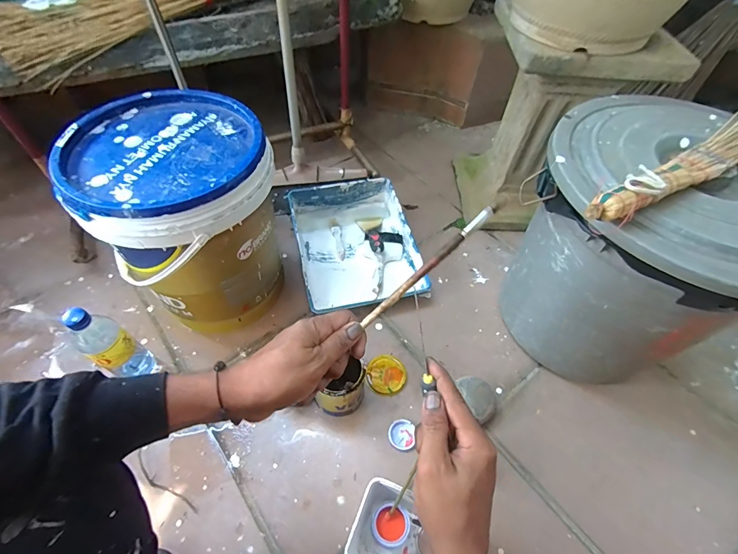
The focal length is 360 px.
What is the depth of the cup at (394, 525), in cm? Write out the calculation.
Endpoints: (391, 502), (391, 547)
True span ~ 7.0 cm
Span in the image = 547 - 502 = 45 px
Distance = focal length * true span / span in the image = 360 * 7.0 / 45 = 56.0 cm
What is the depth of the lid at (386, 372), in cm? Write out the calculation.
Endpoints: (366, 376), (407, 376)
True span ~ 8.3 cm
Span in the image = 407 - 366 = 41 px
Distance = focal length * true span / span in the image = 360 * 8.3 / 41 = 72.9 cm
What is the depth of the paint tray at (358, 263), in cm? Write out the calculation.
Endpoints: (344, 182), (371, 305)
True span ~ 31.7 cm
Span in the image = sqrt((371 - 344)**2 + (305 - 182)**2) = 126 px
Distance = focal length * true span / span in the image = 360 * 31.7 / 126 = 90.6 cm
